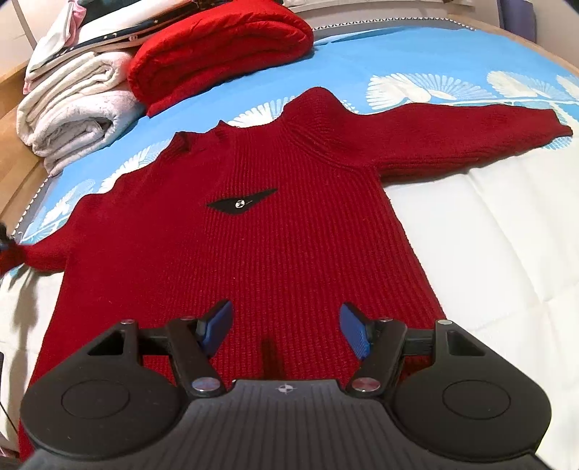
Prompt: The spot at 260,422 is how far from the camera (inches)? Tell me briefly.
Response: Around 1.8 in.

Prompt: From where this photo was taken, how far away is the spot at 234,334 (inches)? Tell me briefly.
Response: Around 8.0 in.

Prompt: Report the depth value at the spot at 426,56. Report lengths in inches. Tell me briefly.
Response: 19.6 in.

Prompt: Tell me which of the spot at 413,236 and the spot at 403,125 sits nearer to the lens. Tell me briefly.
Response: That's the spot at 413,236.

